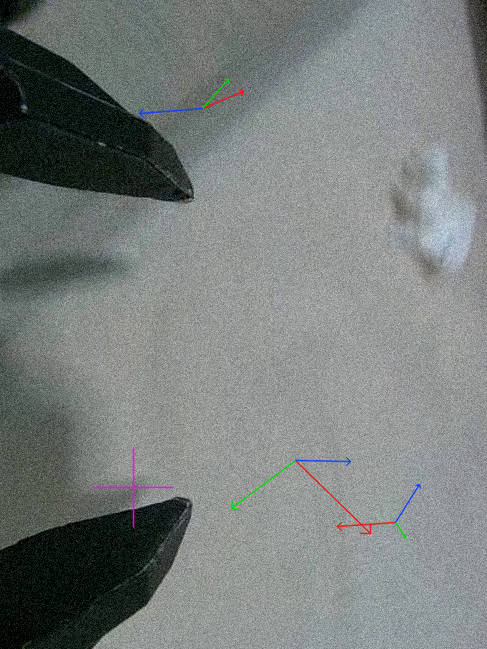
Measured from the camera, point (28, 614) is 7.1 cm away.
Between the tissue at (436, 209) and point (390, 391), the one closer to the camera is point (390, 391).
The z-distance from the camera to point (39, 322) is 14.4 cm.
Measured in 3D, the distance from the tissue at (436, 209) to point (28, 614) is 26.8 cm.
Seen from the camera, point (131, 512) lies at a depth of 10.5 cm.
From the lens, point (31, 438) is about 12.9 cm away.
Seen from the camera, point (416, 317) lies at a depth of 25.4 cm.
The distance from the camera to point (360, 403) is 21.7 cm.
